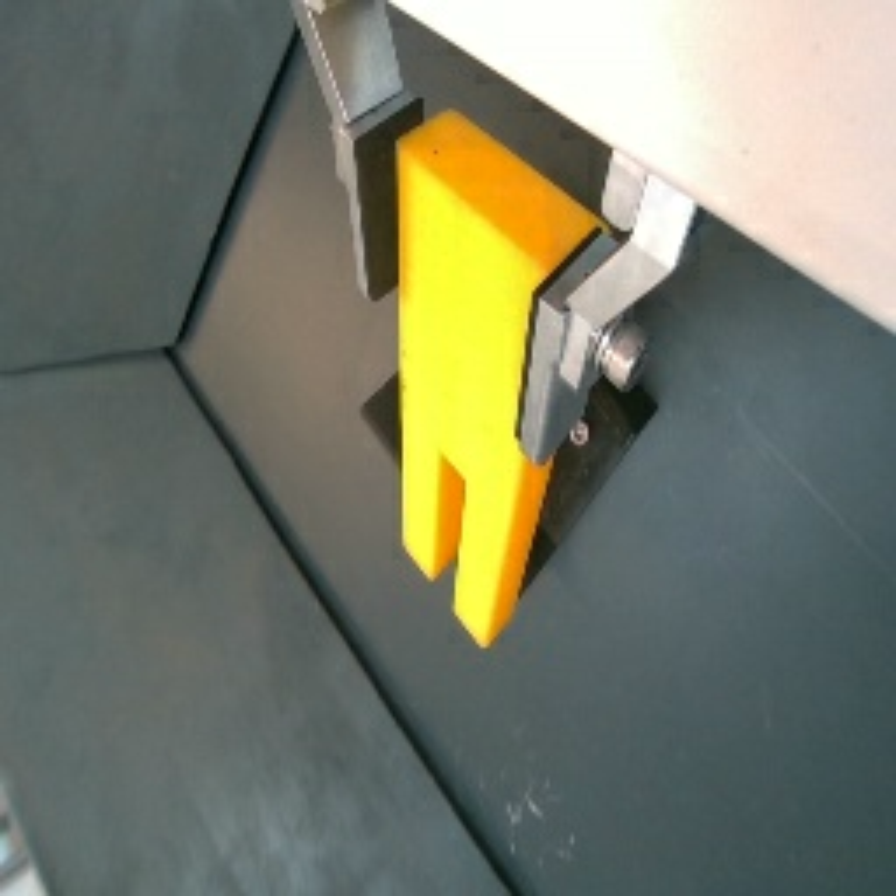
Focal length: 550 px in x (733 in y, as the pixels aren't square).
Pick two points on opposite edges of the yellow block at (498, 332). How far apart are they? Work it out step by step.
Actual size ≈ 15.4 cm
Edges: (498, 145), (498, 631)
Size in the image = 631 - 145 = 486 px
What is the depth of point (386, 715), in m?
0.365
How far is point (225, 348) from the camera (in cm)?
41.5
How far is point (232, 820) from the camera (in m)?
0.342
